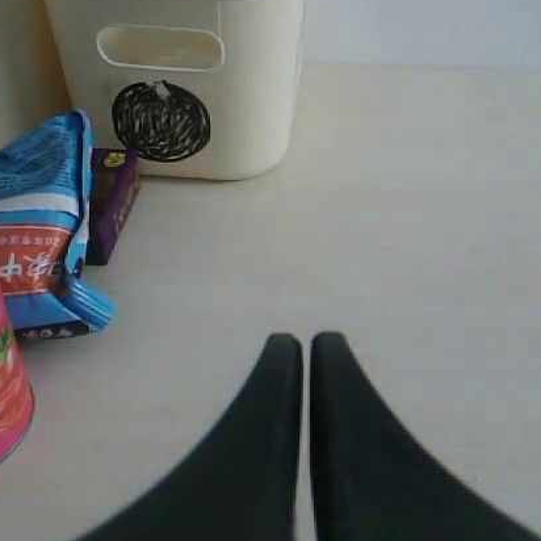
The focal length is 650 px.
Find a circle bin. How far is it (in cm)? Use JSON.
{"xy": [176, 12], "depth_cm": 38.9}
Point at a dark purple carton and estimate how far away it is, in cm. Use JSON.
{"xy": [114, 166], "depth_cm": 43.1}
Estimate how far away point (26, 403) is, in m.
0.297
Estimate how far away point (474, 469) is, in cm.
29.3
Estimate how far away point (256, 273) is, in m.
0.394
